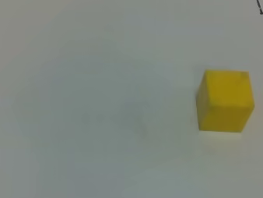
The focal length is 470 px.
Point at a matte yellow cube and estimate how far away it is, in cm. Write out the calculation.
Location: (226, 101)
Opposite edges: (225, 70), (225, 132)
Size in the image = 132 − 70 = 62 px
Real size ≈ 5.4 cm
Distance = focal length × real size ÷ size in the image = 470 × 5.4 ÷ 62 = 40.9 cm
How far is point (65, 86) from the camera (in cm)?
43.4
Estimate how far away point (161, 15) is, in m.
0.503
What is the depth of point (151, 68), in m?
0.457
